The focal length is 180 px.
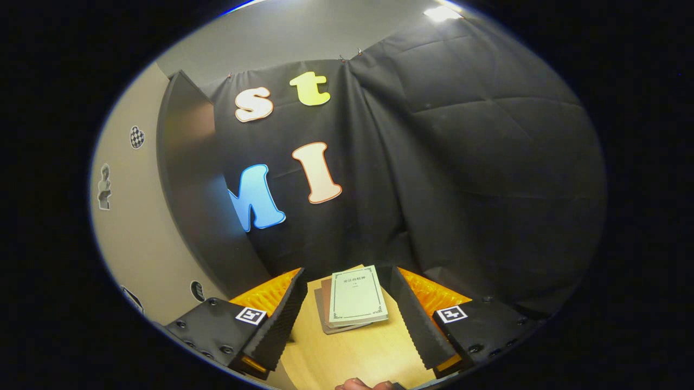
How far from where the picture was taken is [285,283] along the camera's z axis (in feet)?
0.369

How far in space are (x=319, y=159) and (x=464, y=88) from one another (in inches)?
27.08

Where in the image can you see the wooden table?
(358, 352)

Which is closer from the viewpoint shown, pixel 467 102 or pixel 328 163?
pixel 467 102

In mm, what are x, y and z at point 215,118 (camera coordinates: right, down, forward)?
(-610, -423, 540)

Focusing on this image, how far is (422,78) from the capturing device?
439 millimetres

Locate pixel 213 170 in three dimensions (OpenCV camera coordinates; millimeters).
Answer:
(-381, -91, 380)

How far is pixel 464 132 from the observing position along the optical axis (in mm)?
422

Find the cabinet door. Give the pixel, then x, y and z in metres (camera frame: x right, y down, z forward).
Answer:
(200, 216), at (-0.301, 0.042, 0.259)

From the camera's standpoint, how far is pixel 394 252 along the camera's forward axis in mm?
825

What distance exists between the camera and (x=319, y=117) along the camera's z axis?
2.499 feet

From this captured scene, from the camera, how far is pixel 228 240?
1.176ft

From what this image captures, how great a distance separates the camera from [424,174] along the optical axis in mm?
633

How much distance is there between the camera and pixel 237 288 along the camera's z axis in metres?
0.284

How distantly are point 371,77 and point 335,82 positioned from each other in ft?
0.734

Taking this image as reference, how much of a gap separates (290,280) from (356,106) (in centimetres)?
88.6

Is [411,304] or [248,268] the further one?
[248,268]

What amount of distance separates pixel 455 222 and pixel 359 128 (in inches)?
25.27

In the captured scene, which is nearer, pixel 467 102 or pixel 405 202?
pixel 467 102
